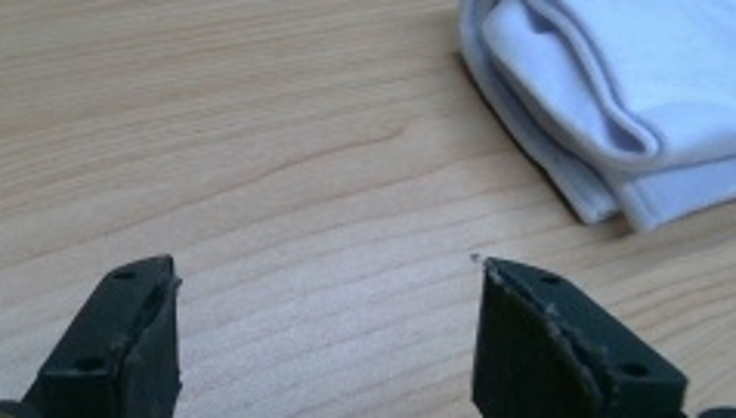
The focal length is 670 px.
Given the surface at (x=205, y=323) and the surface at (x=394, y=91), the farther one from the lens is the surface at (x=394, y=91).
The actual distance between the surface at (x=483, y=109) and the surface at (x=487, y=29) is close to 24 millimetres.
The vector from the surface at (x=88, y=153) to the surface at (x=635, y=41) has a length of 144 millimetres.
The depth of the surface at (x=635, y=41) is 193 millimetres.
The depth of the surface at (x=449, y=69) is 228 millimetres.
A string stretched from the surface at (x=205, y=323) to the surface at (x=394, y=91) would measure 103 millimetres.
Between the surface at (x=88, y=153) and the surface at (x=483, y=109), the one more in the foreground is the surface at (x=88, y=153).
